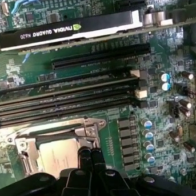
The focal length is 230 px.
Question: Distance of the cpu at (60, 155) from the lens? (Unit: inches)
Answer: 9.0

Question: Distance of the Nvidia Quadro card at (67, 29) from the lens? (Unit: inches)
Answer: 5.2

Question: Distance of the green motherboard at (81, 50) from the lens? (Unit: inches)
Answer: 8.1

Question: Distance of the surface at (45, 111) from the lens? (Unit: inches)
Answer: 8.6

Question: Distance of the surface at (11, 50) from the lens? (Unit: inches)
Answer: 5.2

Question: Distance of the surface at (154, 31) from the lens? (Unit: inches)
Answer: 8.4

